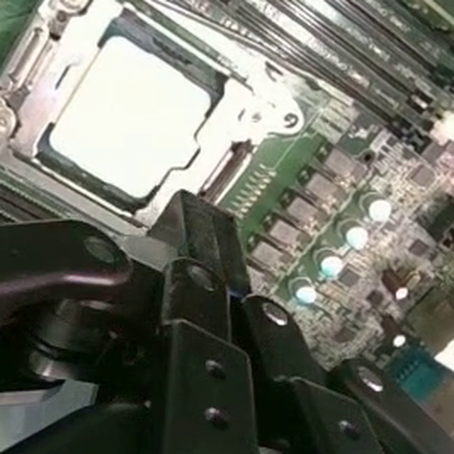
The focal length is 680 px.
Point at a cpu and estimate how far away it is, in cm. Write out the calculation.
Position in the image: (133, 119)
Opposite edges: (78, 86), (189, 159)
Size in pixels = √((189 - 78)² + (159 - 86)²) = 133 px
True size ≈ 4.4 cm
Distance from the camera = focal length · true size / size in pixels = 680 · 4.4 / 133 = 22.5 cm
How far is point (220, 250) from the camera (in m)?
0.145
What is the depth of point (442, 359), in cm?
24.7
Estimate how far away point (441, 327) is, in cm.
25.4
